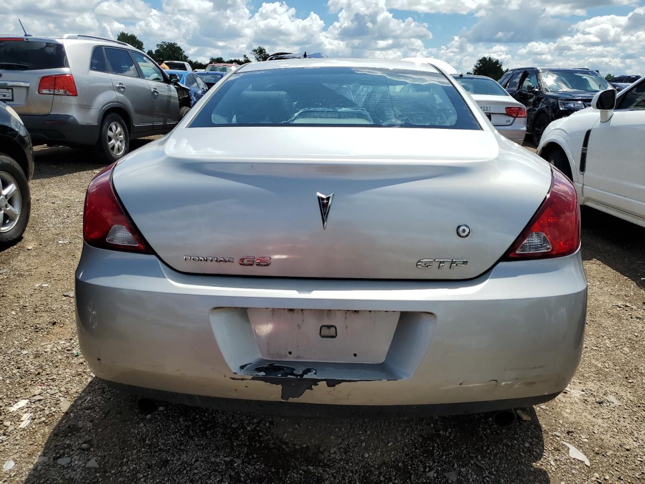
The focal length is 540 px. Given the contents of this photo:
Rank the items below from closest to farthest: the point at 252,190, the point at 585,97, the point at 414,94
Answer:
the point at 252,190
the point at 414,94
the point at 585,97

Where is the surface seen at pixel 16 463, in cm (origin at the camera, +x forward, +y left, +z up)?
(204, 116, -84)

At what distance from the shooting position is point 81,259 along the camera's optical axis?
189 cm

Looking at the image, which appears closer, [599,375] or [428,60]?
[599,375]

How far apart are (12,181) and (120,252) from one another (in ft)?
10.1

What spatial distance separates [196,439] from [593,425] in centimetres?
169

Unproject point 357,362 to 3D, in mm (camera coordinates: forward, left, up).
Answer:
(1734, -113, -386)

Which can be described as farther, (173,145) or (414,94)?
(414,94)

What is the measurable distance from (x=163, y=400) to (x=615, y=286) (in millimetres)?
3386

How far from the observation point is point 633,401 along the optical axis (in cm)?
252

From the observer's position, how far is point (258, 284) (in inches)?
66.9

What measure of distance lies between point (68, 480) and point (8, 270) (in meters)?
2.50

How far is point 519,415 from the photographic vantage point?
237 centimetres

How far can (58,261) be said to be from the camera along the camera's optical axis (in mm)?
4160

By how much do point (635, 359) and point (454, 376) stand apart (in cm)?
174

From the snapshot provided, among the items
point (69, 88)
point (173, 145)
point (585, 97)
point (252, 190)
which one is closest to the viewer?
point (252, 190)

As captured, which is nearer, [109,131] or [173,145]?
[173,145]

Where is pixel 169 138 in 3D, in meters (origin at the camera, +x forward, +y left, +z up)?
(2.19, 0.62, 0.42)

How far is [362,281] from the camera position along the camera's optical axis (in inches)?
67.1

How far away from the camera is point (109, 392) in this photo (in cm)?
248

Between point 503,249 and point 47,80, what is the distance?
6.89m

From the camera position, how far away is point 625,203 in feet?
14.3

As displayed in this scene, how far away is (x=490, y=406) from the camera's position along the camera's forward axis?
1808mm
